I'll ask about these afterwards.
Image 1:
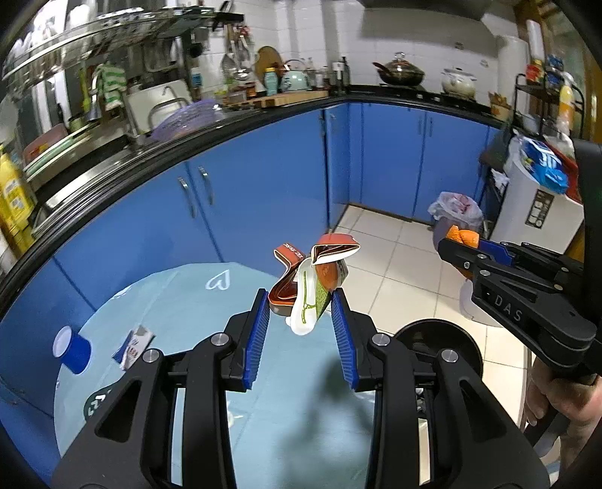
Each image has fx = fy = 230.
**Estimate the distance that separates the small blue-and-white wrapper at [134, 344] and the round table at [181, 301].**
Looks like 115 mm.

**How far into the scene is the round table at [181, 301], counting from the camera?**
Its depth is about 346 mm.

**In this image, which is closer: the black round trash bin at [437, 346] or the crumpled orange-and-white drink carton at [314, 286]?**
Pretty sure it's the crumpled orange-and-white drink carton.

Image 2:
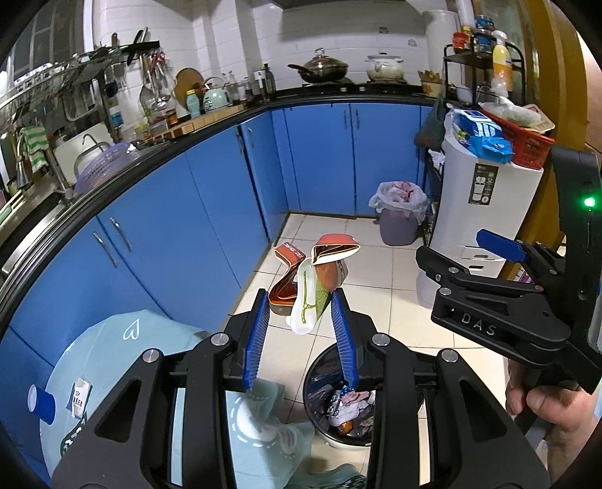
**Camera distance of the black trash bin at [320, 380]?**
About 440 mm.

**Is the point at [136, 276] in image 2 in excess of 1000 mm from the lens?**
No.

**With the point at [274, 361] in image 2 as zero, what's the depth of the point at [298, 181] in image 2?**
By about 600 mm.

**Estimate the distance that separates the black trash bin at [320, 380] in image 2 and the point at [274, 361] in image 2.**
Approximately 463 mm.

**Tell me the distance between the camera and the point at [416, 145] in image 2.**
About 995 mm from the camera.

